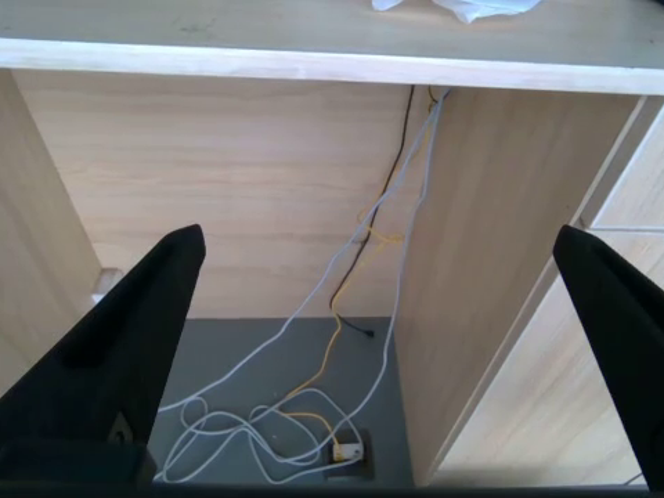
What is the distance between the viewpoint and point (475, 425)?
68.2 cm

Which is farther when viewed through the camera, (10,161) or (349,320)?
(349,320)

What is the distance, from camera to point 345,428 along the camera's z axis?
1.055m

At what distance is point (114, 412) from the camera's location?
0.081 m

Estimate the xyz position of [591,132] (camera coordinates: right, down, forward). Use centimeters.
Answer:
(22.2, -10.0, 38.9)

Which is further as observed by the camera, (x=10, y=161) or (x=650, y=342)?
(x=10, y=161)

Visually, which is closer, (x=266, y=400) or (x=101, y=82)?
(x=101, y=82)

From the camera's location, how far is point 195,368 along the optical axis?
1.148 metres

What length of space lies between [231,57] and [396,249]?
2.705ft

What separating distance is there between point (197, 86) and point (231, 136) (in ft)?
0.343

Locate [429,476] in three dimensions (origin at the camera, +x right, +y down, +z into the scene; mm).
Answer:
(188, 437, 872)

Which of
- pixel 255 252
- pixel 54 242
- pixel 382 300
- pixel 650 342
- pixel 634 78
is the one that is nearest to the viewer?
pixel 650 342

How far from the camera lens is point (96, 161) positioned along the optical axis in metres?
0.902

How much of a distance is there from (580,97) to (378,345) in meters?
0.883

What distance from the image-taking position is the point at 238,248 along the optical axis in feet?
3.497

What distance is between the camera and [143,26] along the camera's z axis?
11.59 inches

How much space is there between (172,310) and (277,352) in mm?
1102

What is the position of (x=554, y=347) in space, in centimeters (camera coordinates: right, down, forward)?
(25.7, 11.5, 52.3)

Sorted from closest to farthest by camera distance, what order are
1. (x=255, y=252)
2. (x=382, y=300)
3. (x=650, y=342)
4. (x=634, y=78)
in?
(x=650, y=342), (x=634, y=78), (x=255, y=252), (x=382, y=300)

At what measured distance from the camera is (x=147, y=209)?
3.241ft

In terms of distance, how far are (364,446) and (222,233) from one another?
1.886ft

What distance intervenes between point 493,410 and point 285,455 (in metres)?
0.553

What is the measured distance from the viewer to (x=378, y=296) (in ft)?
3.895
